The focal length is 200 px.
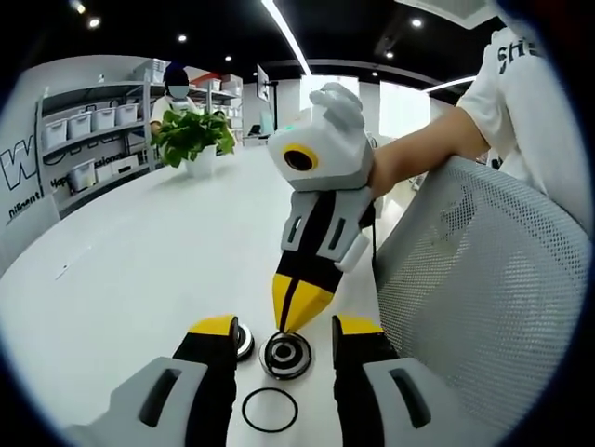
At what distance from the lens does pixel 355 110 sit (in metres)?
0.12

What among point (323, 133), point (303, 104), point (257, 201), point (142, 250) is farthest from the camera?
point (303, 104)

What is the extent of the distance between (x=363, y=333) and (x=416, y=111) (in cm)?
659.6

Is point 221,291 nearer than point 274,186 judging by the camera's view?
Yes

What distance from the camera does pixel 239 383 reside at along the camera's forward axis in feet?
0.41

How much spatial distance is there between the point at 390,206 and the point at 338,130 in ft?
9.43

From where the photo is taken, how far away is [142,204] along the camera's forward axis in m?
0.50

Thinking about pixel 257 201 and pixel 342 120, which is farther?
pixel 257 201

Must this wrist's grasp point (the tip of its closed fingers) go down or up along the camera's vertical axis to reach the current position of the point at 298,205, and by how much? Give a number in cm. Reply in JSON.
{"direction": "up", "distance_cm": 7.9}

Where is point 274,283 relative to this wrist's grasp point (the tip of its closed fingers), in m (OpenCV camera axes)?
(-0.019, -0.009, 0.048)

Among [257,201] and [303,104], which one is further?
[303,104]

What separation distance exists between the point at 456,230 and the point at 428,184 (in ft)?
0.28

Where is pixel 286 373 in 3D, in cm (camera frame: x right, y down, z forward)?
(-0.4, 11.7, 12.4)

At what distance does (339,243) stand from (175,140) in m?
0.77

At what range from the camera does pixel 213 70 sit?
3221 millimetres

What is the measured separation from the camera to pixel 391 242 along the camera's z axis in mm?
261

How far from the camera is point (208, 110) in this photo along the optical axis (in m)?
2.88

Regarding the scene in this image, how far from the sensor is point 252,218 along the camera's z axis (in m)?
0.40

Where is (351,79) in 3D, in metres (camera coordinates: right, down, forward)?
(1.725, -4.234, 4.337)

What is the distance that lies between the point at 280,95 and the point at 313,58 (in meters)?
1.60

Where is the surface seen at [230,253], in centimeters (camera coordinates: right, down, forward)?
(-9.6, 4.2, 29.2)

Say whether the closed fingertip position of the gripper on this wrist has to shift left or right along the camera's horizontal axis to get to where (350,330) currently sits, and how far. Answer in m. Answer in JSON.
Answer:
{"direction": "right", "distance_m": 0.026}

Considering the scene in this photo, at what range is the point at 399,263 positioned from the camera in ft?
0.76

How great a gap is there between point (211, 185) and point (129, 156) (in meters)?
2.24

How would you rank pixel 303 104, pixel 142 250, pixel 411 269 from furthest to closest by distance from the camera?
pixel 303 104
pixel 142 250
pixel 411 269

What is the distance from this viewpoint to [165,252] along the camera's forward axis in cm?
28.7

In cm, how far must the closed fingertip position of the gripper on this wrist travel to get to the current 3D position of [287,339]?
5.3
